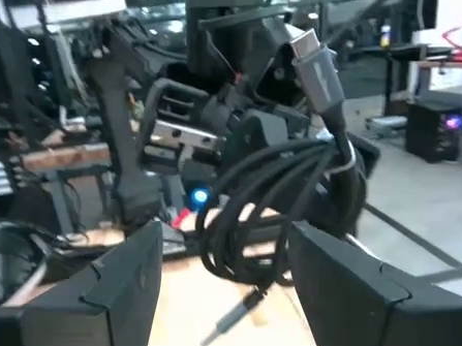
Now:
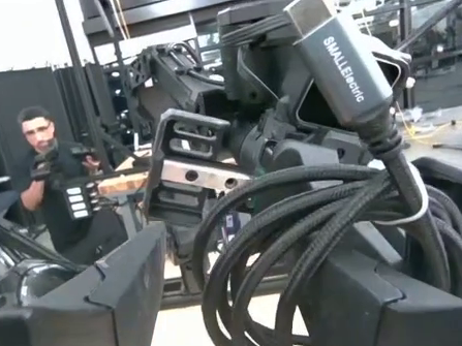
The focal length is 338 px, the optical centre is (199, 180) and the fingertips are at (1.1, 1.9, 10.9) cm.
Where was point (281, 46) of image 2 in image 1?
[237, 29]
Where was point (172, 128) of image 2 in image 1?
[162, 95]
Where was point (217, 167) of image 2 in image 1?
[194, 128]
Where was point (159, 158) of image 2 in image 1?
[152, 118]
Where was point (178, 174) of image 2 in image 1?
[166, 132]
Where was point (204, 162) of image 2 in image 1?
[184, 124]
